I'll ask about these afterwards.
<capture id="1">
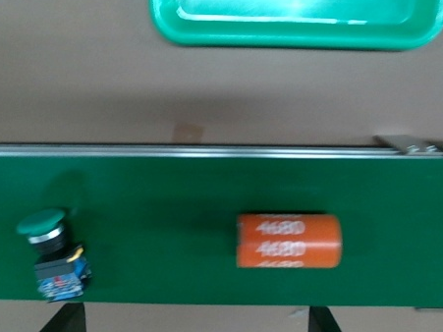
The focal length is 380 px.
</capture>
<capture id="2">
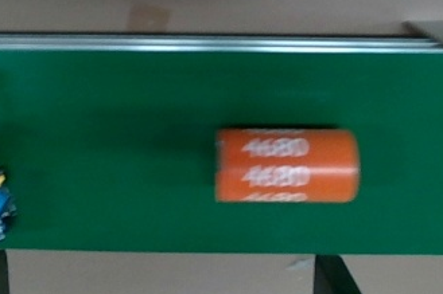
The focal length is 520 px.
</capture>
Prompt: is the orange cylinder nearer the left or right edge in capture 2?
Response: right

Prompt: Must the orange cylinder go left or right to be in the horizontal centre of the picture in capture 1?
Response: left

